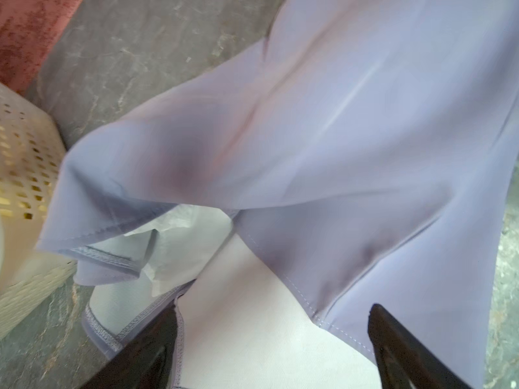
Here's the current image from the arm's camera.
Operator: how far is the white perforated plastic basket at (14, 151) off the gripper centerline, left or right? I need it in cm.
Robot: 24.1 centimetres left
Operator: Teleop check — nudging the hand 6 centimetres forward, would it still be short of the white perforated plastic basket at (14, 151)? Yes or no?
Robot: yes
